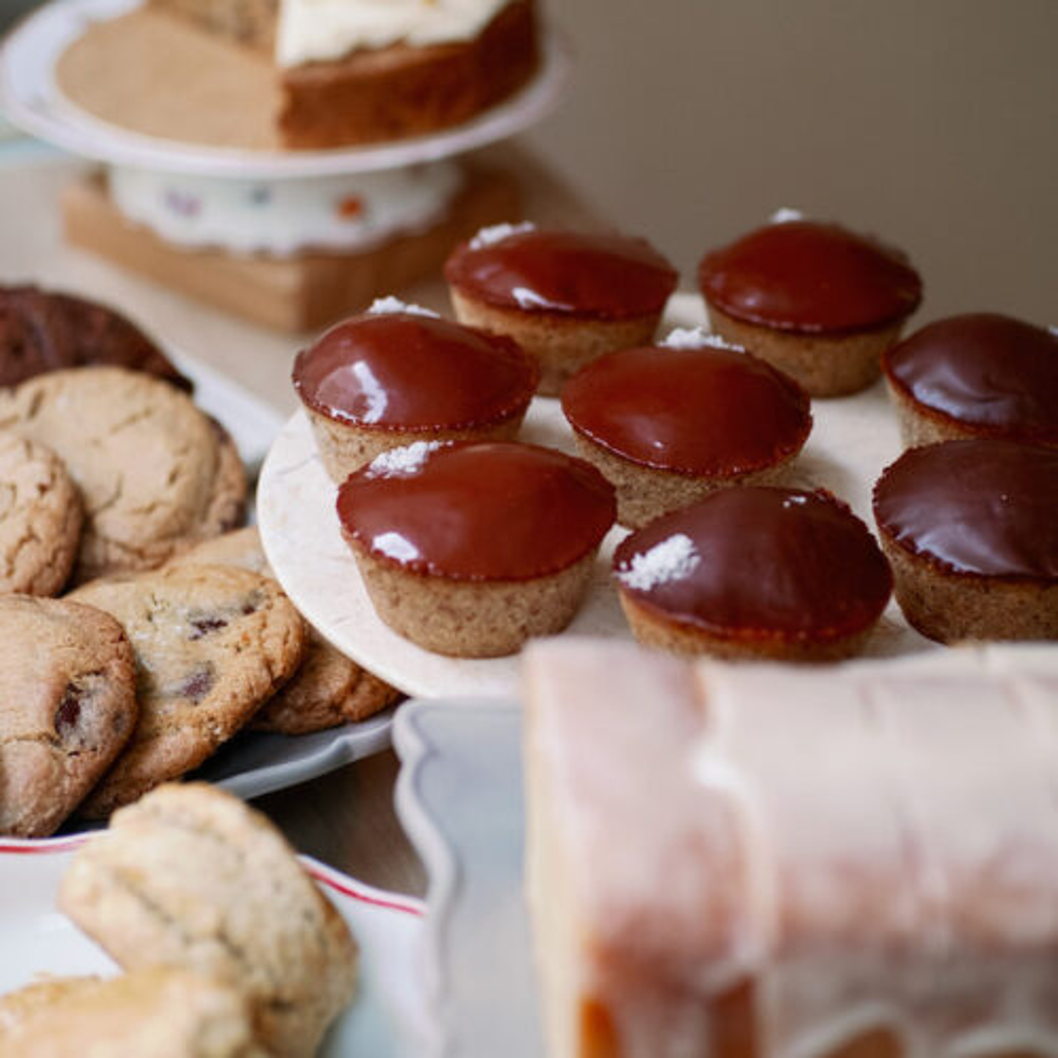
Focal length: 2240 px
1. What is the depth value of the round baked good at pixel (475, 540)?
Close to 54.6 centimetres.
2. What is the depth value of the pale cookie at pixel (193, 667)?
Close to 61.0 centimetres.
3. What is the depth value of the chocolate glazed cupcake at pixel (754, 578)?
Close to 52.4 centimetres.
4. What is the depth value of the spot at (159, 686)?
Close to 60.5 centimetres.
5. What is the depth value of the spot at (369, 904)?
Close to 53.1 centimetres.
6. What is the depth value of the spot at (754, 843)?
Close to 42.1 centimetres.
